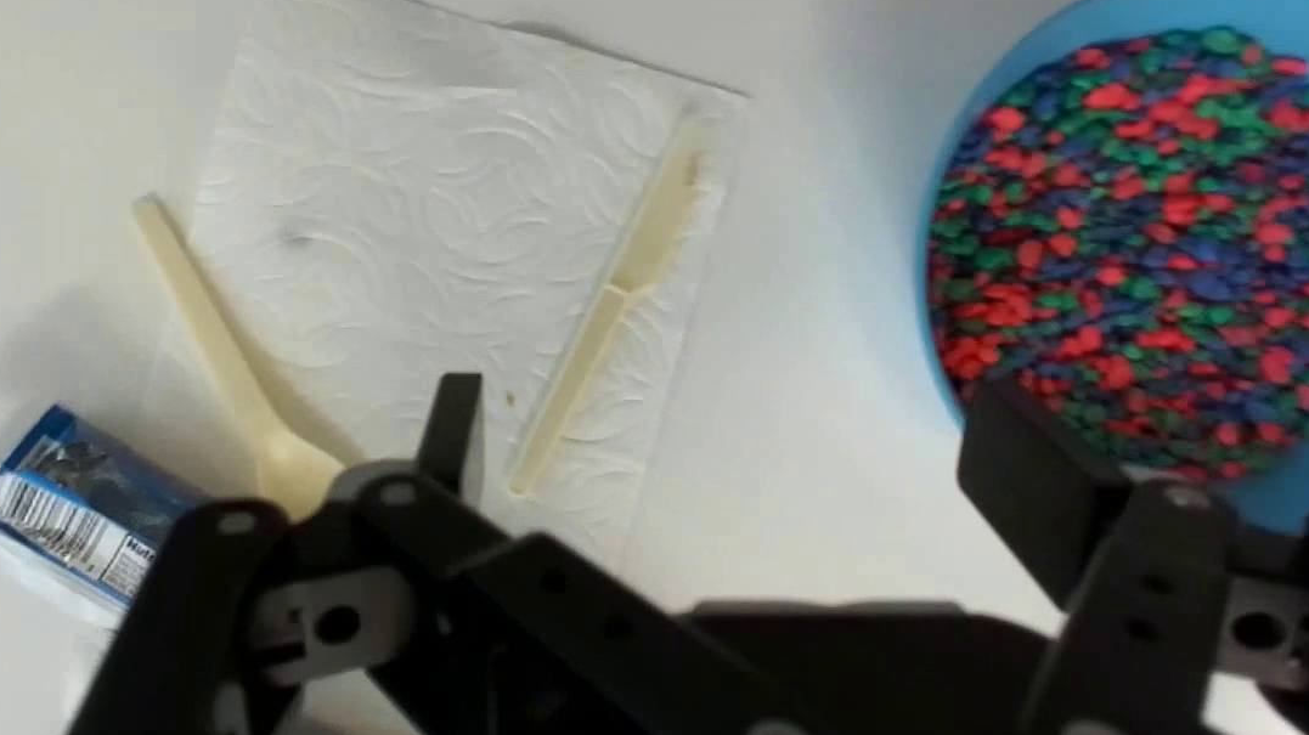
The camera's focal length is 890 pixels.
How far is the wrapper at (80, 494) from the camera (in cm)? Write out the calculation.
Real size ~ 6.0 cm
Edge pixels: (24, 585), (115, 440)
Size in the image = sqrt((115 - 24)**2 + (585 - 440)**2) = 171 px
Distance from the camera = focal length * real size / size in the image = 890 * 6.0 / 171 = 31.2 cm
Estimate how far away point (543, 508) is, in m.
0.324
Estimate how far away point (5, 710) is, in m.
0.322
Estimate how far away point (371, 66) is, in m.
0.314
